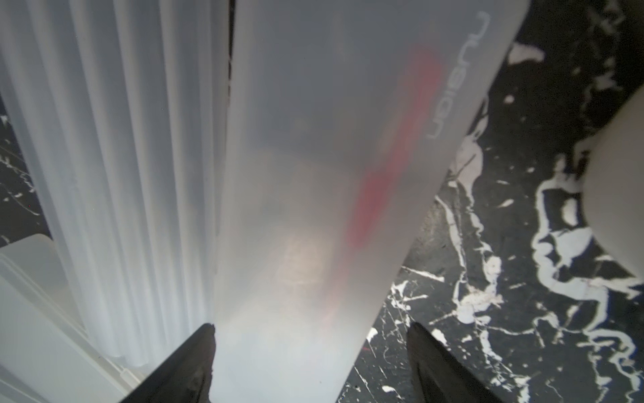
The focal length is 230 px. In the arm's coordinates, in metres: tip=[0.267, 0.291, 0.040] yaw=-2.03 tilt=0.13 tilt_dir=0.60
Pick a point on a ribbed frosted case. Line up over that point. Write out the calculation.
Ribbed frosted case: at (121, 139)
Going straight down, the gripper lands at: (319, 286)
Gap right in the image ~ -0.087 m
Gap up in the image ~ 0.068 m
Image right, in the arm's axes = (cos(yaw), sin(yaw)) = (cos(-2.03), sin(-2.03)) = (-0.443, -0.896)
Image up, in the arm's axes = (-sin(yaw), cos(yaw)) = (0.896, -0.443)
Move = gap right * image right + gap up * image up = -0.087 * (-0.443, -0.896) + 0.068 * (0.896, -0.443) = (0.099, 0.048) m
New position = tip + move = (0.267, 0.291) + (0.099, 0.048) = (0.366, 0.339) m
Length of the move = sqrt(0.099**2 + 0.048**2) = 0.110 m
Already lined up (within 0.02 m)? 0.110 >= 0.02, so no
